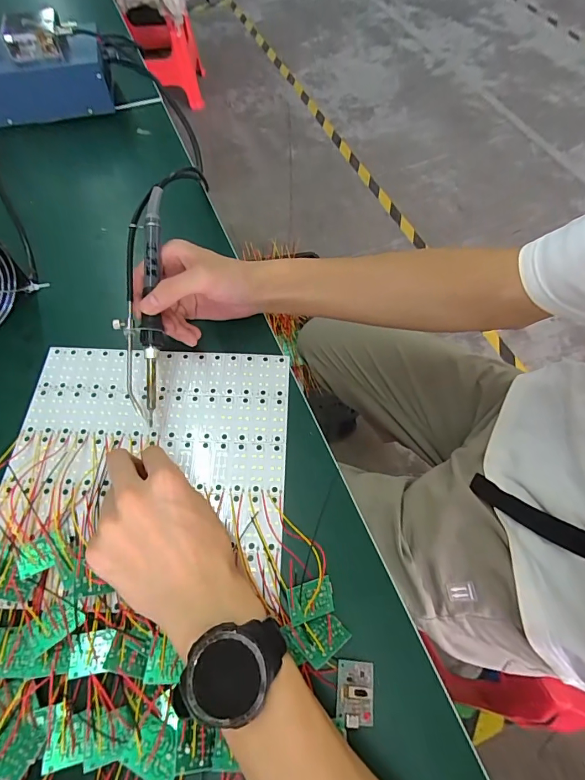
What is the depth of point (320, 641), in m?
0.285
